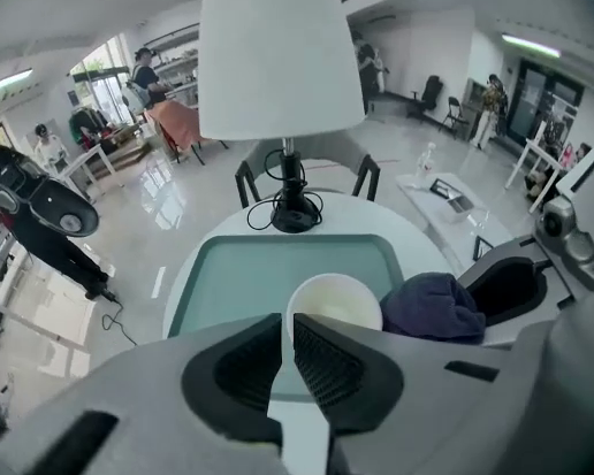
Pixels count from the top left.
The photo places the surface at x=196, y=140 at a depth of 173 centimetres.
The photo places the surface at x=441, y=166 at a depth of 189 centimetres.
The photo places the surface at x=311, y=153 at a depth of 74 centimetres.
The photo places the surface at x=192, y=170 at a depth of 189 centimetres.
The photo places the surface at x=160, y=217 at a depth of 139 centimetres.
The photo places the surface at x=177, y=235 at a depth of 125 centimetres.
The distance between the camera and the surface at x=268, y=270 comes out to 28 centimetres.
